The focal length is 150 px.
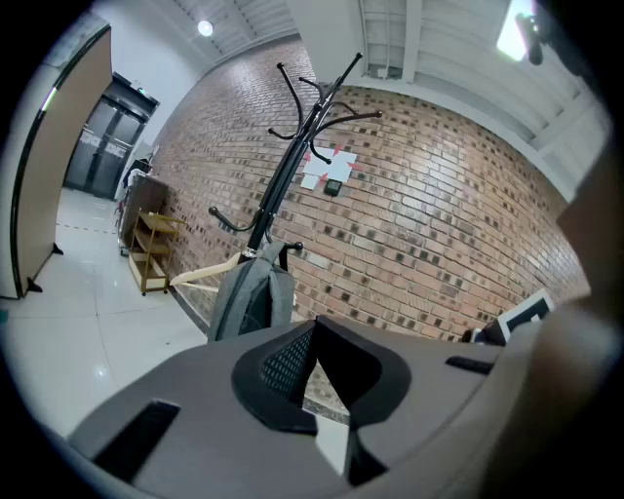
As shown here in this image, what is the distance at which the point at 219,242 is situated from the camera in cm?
101.3

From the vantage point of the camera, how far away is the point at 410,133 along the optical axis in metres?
0.700

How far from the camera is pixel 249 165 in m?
1.019

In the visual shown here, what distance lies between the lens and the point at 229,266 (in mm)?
406

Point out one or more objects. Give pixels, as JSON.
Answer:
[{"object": "bag", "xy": [249, 297]}]

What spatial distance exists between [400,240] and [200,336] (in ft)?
5.509

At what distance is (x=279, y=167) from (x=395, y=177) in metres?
0.676

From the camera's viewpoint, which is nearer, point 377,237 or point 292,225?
point 377,237

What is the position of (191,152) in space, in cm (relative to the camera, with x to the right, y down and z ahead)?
(-156.6, -124.7, 137.7)

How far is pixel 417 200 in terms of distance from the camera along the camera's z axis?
67.4 centimetres

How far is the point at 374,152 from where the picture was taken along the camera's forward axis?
0.759 meters

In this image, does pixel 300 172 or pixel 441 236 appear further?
pixel 300 172

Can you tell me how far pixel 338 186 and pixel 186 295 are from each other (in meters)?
1.573

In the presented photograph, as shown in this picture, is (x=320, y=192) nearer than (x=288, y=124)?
Yes

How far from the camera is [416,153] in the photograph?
2.250 feet

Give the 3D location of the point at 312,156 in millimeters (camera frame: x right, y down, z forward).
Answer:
(0, -603, 868)

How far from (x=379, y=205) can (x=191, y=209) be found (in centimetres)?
162.4

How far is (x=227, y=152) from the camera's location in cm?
112.6
